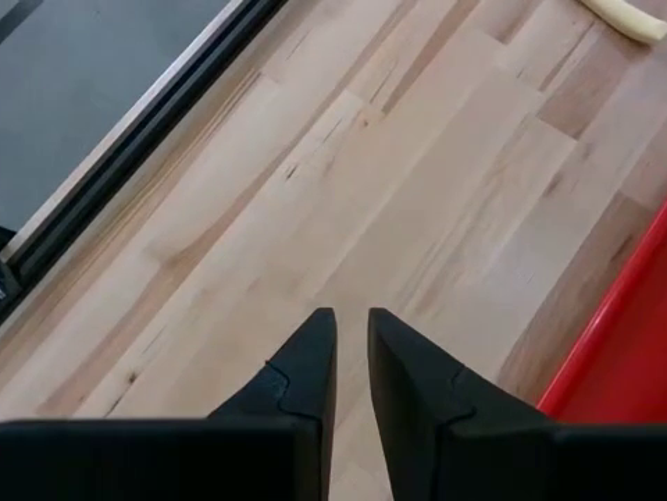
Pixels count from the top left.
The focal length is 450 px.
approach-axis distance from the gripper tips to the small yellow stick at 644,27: 30.4 centimeters.
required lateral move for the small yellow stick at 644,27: Right.
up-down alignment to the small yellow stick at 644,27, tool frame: 10.5 centimeters up.
